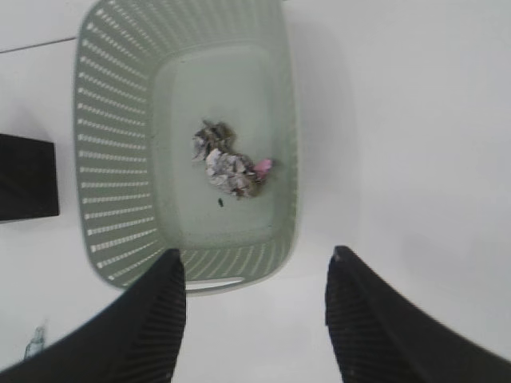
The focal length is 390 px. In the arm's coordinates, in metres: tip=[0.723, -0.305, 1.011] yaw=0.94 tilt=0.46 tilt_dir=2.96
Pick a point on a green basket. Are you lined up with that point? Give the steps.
Green basket: at (164, 65)
Going straight down, the gripper lands at: (292, 212)
Error right in the image: about -0.125 m
Error up in the image: about 0.123 m
Image right, in the arm's axes = (cos(yaw), sin(yaw)) = (cos(0.94), sin(0.94)) = (0.590, 0.808)
Image up, in the arm's axes = (-sin(yaw), cos(yaw)) = (-0.808, 0.590)
Move = error right * image right + error up * image up = -0.125 * (0.590, 0.808) + 0.123 * (-0.808, 0.590) = (-0.173, -0.028) m
Goal = tip + move = (0.723, -0.305) + (-0.173, -0.028) = (0.550, -0.333) m
Length of the move = sqrt((-0.173)^2 + (-0.028)^2) = 0.175 m
Lined up (within 0.02 m)? 0.175 >= 0.02, so no
